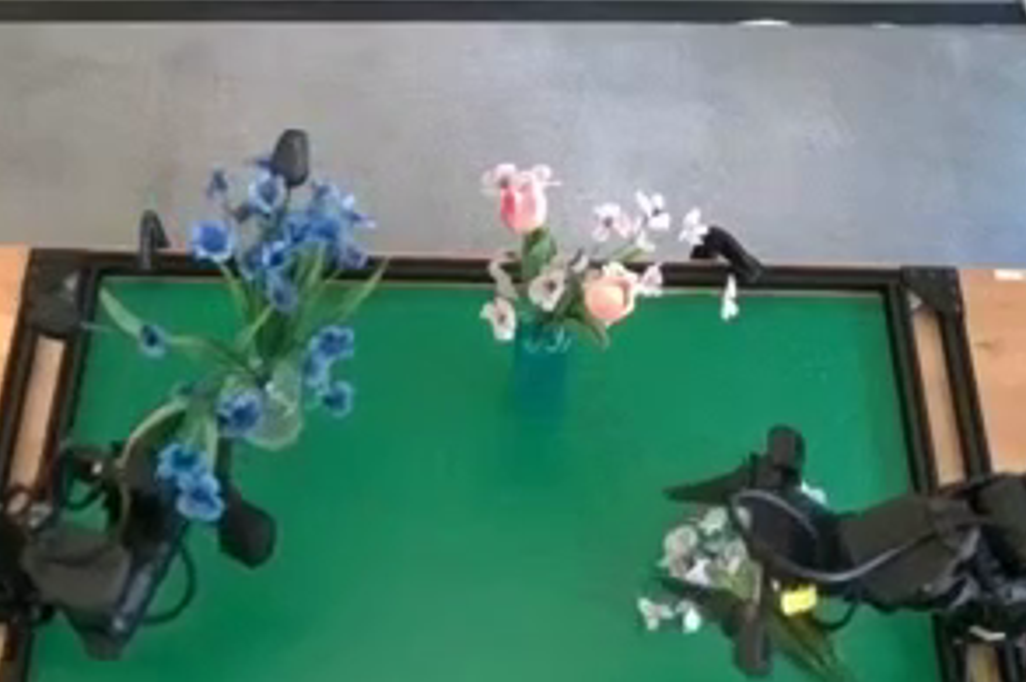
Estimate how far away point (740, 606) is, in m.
0.791
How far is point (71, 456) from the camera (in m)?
0.903
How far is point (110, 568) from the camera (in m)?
0.799
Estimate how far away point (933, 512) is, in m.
0.679
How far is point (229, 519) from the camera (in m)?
0.898
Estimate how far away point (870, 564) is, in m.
0.683
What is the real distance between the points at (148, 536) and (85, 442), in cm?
9.8
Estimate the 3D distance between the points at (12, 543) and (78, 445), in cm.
10.1
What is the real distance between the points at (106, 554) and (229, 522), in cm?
11.9
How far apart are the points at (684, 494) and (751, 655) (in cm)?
13.8
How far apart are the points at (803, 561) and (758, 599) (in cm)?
6.9
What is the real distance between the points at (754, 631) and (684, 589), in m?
0.067
